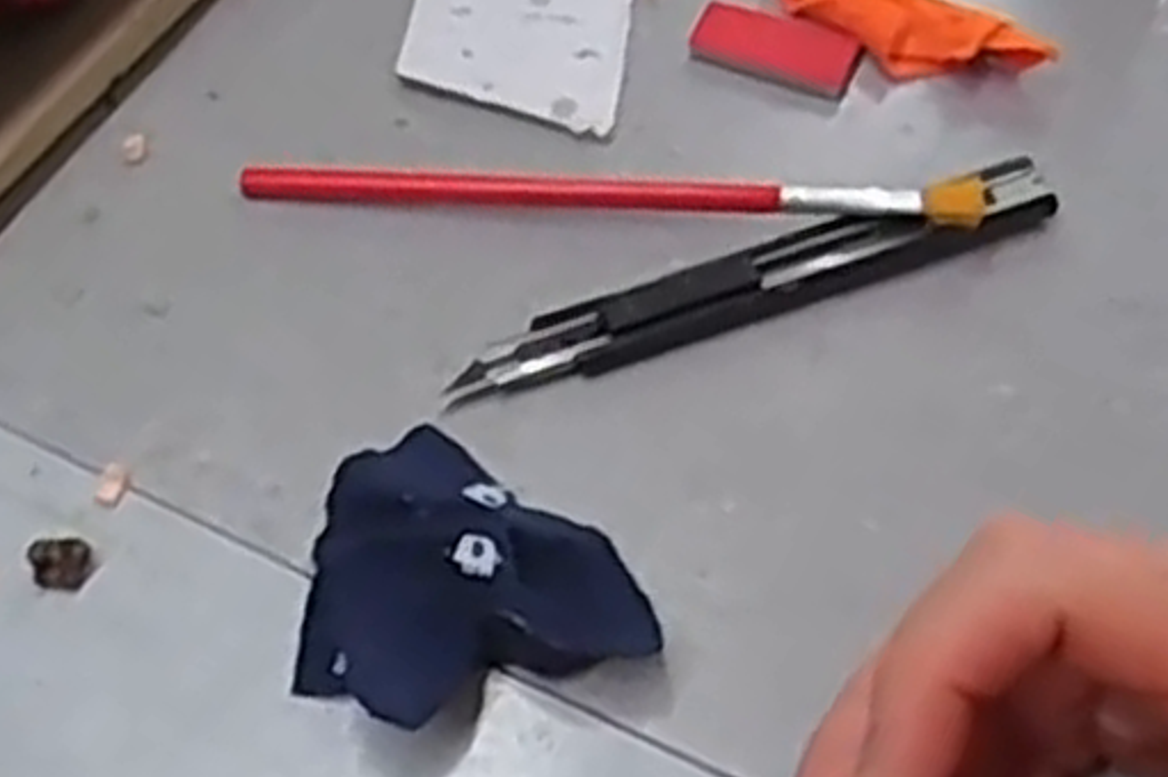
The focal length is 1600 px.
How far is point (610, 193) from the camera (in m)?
0.356
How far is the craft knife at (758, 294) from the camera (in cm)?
34.7
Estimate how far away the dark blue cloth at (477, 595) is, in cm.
29.9
